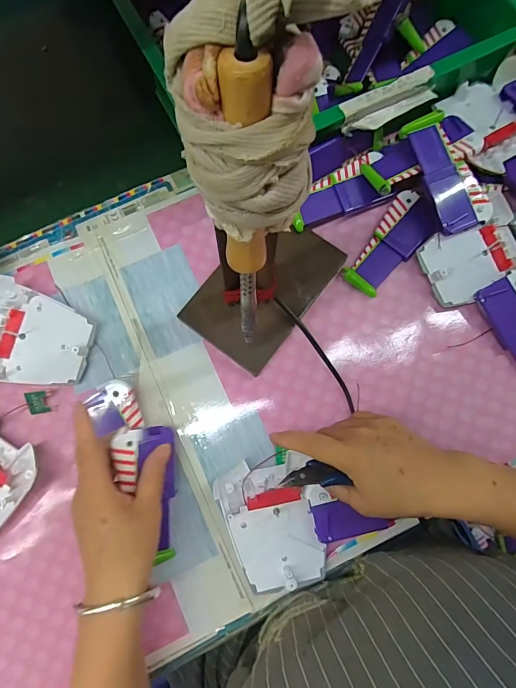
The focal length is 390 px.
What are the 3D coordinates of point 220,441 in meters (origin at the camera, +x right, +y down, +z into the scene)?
(-0.036, 0.095, 0.383)

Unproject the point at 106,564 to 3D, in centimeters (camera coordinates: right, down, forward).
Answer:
(-11.0, 16.0, 28.5)

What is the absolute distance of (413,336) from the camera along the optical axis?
39.7 centimetres

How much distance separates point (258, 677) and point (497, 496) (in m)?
0.206

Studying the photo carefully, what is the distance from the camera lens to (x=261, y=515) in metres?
0.351

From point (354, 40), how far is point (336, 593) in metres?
0.557

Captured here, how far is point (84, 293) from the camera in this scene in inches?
16.34

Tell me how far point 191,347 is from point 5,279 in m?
0.192

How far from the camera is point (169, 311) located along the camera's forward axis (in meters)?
0.412

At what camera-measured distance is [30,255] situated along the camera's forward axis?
1.389ft

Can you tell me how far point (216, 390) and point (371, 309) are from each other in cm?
18.0

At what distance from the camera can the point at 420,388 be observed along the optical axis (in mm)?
390

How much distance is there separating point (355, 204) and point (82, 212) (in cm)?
29.9

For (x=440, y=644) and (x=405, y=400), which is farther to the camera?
(x=405, y=400)

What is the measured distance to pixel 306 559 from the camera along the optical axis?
0.348 metres

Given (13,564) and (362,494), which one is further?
(13,564)

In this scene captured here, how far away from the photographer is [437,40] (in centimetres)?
43.4

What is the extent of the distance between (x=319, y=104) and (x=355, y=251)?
6.17 inches

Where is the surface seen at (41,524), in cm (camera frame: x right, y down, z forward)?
(-20.4, 17.0, 37.0)

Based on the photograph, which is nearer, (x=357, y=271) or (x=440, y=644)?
(x=440, y=644)

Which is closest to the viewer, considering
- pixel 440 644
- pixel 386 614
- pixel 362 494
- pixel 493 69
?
pixel 440 644

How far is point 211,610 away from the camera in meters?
0.353

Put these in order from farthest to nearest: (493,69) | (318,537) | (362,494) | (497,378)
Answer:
(493,69) → (497,378) → (318,537) → (362,494)
